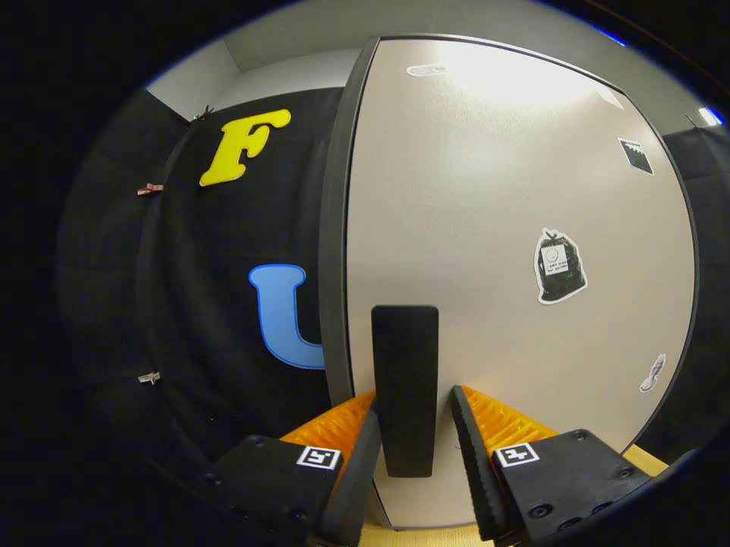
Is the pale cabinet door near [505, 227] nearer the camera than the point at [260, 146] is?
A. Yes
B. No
A
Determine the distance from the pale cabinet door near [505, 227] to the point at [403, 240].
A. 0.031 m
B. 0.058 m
B
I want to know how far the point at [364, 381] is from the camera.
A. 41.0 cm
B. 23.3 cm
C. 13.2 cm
C
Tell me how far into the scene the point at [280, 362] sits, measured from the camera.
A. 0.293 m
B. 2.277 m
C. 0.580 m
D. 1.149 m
C
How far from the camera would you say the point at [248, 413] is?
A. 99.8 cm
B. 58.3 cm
B
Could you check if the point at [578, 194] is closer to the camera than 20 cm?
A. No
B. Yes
B
